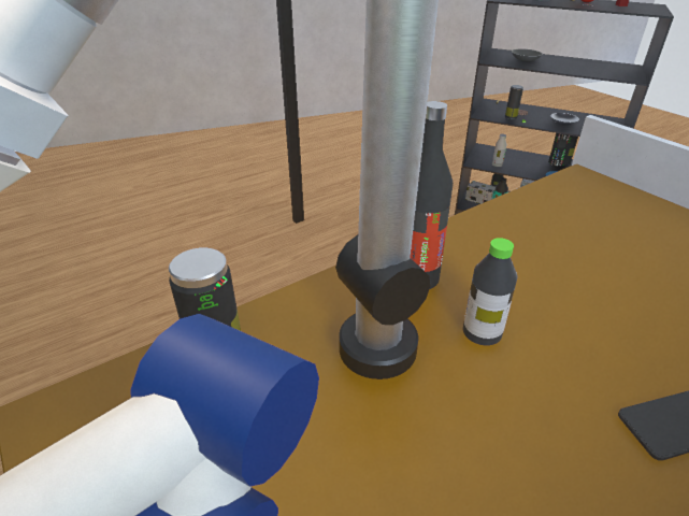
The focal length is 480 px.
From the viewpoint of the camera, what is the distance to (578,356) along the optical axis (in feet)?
2.248

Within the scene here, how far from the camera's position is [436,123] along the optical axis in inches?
26.03

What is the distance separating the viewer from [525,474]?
54.2 centimetres

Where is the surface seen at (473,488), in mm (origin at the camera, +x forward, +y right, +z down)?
(530, 143, 256)

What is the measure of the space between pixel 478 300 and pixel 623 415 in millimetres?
228

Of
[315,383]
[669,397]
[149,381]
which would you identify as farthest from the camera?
[669,397]

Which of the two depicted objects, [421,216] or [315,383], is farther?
[421,216]

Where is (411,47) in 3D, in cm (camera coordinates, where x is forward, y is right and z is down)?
(42.9, 6.0, -18.7)

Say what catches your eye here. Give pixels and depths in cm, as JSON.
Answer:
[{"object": "phone", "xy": [684, 423], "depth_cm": 58.3}, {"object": "bottle", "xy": [432, 196], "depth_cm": 70.1}]

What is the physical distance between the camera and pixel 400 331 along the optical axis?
0.653m

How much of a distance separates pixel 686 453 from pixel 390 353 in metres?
0.371

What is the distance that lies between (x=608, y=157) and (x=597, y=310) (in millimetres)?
547

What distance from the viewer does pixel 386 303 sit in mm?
577

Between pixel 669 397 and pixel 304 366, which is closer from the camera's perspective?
pixel 304 366

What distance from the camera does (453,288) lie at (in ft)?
2.660

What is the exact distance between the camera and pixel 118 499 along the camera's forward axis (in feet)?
0.866

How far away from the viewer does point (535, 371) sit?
66.4cm

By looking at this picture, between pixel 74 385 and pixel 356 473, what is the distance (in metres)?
0.390
